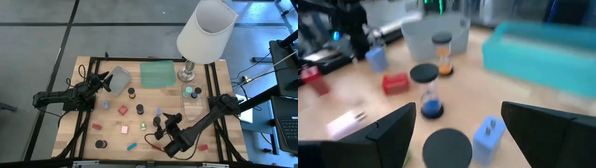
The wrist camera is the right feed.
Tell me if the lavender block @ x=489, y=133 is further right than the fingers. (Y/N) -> Y
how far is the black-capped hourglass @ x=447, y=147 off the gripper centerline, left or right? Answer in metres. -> The lateral move that lines the hand up with the black-capped hourglass @ x=447, y=147 is 0.010 metres left.
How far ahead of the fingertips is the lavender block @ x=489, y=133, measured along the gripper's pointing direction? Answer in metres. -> The lavender block @ x=489, y=133 lies ahead of the gripper tips, along the gripper axis, by 0.067 metres.
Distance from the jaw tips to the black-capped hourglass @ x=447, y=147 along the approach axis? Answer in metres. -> The approach-axis offset between the TCP and the black-capped hourglass @ x=447, y=147 is 0.015 metres.
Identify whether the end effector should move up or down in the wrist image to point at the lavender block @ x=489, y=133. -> In the camera picture, the jaws need to travel toward the lavender block @ x=489, y=133 by going down.
